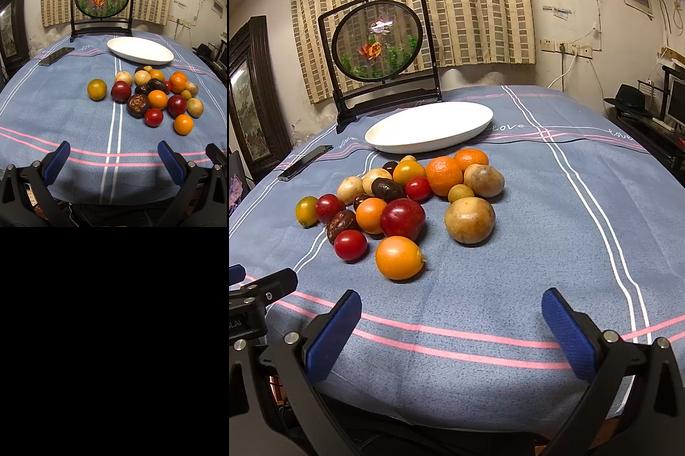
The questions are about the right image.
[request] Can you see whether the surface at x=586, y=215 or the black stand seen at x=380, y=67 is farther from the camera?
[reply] Of the pair the surface at x=586, y=215 and the black stand seen at x=380, y=67, the one farther out is the black stand seen at x=380, y=67.
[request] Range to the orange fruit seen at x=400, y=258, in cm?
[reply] The estimated depth of the orange fruit seen at x=400, y=258 from the camera is 16.1 centimeters.
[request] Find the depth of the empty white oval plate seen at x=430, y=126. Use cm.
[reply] The z-distance from the camera to the empty white oval plate seen at x=430, y=126 is 43.2 centimeters.
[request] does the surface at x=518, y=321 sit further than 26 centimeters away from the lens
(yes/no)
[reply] no
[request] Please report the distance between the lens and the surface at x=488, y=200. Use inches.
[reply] Seen from the camera, the surface at x=488, y=200 lies at a depth of 9.4 inches.
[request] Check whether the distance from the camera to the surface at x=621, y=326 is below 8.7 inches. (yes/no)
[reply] yes
